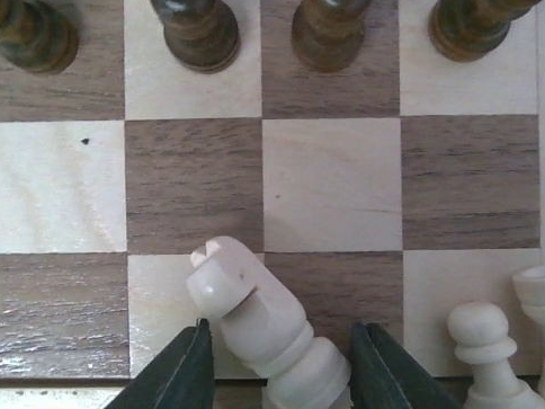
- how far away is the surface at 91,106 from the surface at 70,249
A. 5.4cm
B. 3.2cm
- B
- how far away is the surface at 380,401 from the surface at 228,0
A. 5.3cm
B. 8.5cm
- B
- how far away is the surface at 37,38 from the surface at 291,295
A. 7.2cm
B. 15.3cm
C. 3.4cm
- A
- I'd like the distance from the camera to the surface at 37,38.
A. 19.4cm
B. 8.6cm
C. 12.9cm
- B
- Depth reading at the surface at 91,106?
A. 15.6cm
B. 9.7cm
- B
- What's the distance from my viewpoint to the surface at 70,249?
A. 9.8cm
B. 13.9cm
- A
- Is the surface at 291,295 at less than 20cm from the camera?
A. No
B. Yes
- B
